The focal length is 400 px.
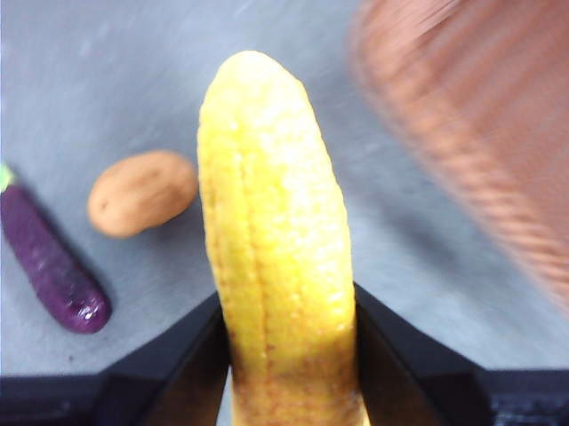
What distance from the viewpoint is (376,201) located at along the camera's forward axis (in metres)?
0.407

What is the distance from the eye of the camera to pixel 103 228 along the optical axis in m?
0.335

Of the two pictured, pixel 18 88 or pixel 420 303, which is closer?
pixel 420 303

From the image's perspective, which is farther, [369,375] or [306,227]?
[369,375]

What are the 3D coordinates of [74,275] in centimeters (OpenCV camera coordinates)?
(-16.6, 4.7, 31.1)

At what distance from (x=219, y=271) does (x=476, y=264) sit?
0.344m

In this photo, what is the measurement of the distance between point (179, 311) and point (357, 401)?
246mm

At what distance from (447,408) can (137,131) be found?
0.396 meters

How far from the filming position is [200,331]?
0.123 metres

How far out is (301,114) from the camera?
11.0 cm

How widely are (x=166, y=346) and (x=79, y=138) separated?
0.354 metres

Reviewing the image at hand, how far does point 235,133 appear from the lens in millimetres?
103

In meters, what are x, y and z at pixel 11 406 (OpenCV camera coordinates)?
(-0.049, 0.034, 0.069)

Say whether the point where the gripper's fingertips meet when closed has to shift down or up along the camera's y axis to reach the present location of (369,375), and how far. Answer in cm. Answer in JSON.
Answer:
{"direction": "down", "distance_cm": 2.5}

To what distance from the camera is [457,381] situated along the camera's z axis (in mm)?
104

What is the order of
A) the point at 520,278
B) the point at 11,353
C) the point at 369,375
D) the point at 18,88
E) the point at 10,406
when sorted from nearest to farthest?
the point at 10,406 < the point at 369,375 < the point at 11,353 < the point at 520,278 < the point at 18,88

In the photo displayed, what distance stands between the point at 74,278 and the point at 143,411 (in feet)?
0.838

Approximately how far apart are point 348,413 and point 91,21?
51.1 cm

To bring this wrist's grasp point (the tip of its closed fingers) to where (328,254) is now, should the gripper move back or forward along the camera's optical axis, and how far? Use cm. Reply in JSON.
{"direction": "back", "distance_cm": 1.9}

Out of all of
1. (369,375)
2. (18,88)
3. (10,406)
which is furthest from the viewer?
(18,88)

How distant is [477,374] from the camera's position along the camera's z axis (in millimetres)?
95

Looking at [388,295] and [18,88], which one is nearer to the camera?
[388,295]

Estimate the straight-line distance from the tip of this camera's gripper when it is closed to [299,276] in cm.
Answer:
2.4

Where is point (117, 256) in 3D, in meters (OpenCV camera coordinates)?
(-0.153, 0.038, 0.358)

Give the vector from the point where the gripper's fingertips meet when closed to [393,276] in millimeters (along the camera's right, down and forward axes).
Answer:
(96, 32, 246)

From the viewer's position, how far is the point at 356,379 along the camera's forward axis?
0.132m

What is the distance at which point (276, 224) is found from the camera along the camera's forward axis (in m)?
0.107
